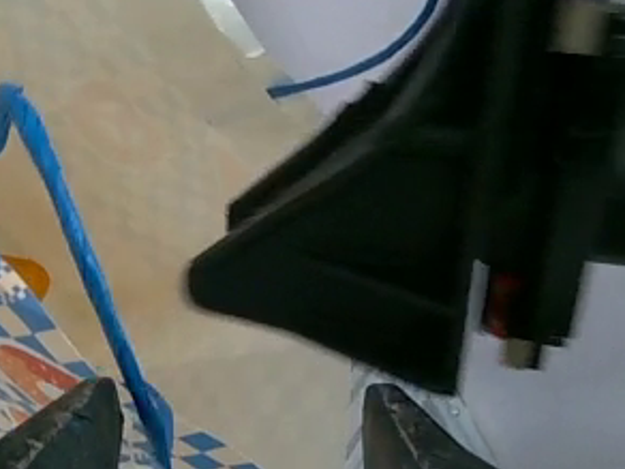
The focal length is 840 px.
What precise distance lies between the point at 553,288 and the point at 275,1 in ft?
1.795

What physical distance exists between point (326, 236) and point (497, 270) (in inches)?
1.63

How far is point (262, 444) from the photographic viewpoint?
285 mm

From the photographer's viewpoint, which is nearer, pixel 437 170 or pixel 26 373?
pixel 437 170

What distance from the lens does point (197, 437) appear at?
0.902 ft

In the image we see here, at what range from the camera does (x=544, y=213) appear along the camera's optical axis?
0.186 m

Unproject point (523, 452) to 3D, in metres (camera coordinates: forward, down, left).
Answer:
(0.864, 0.226, -0.218)

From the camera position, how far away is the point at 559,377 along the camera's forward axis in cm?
78.7

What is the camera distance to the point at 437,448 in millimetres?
107

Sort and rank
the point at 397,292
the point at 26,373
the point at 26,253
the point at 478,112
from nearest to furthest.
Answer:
the point at 478,112 → the point at 397,292 → the point at 26,373 → the point at 26,253

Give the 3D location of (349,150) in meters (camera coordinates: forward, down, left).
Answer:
(0.199, -0.019, -0.009)

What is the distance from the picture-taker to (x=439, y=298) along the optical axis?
0.201 metres

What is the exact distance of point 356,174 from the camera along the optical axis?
0.631 feet

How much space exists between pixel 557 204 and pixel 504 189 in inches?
0.45

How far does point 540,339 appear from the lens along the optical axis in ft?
0.649

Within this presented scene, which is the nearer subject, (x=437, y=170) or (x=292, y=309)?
(x=437, y=170)

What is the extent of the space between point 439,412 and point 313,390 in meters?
0.529

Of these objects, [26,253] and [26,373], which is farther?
[26,253]

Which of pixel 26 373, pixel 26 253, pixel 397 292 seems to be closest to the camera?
pixel 397 292

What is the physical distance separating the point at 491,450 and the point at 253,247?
0.736m

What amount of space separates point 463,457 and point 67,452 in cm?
5.3

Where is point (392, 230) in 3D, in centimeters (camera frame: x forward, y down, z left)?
(19.7, -0.1, -1.8)

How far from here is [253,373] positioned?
12.80 inches
